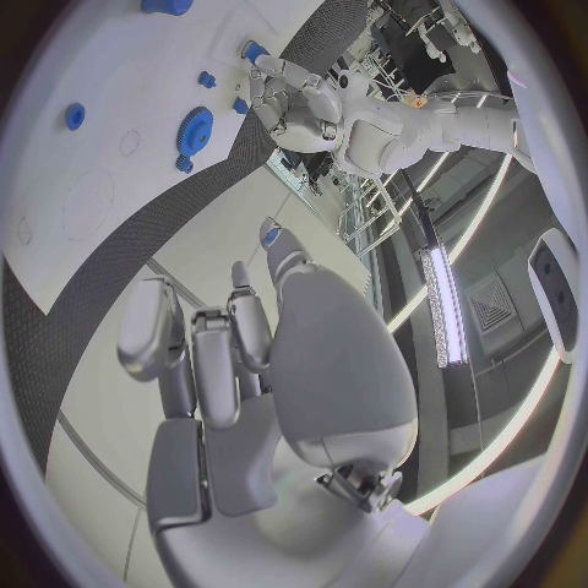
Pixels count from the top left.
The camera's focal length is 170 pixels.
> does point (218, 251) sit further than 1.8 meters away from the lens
no
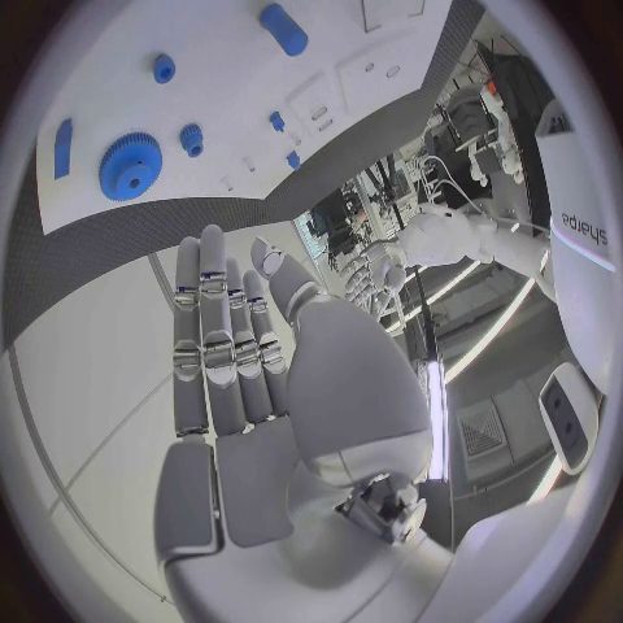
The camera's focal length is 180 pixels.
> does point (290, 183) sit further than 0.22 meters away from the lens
yes
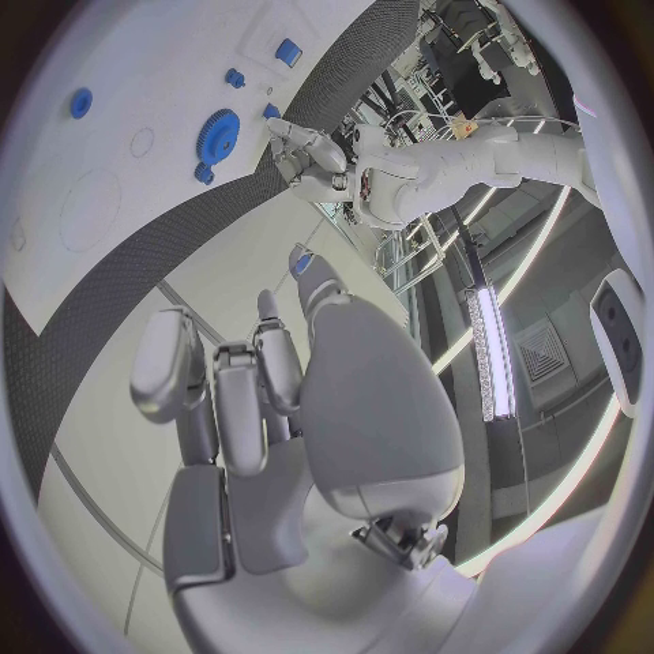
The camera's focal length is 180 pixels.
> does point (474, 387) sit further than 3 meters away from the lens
no
